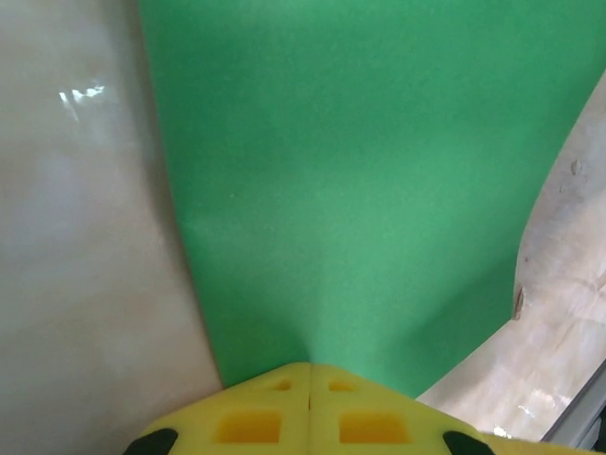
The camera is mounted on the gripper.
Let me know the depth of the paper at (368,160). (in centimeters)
9.0 cm.
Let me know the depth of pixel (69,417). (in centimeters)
6.6 cm.
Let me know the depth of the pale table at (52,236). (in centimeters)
5.8 cm.
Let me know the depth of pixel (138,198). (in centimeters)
6.4 cm.
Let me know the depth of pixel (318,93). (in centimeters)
7.7 cm.
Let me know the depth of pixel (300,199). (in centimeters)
8.1 cm.
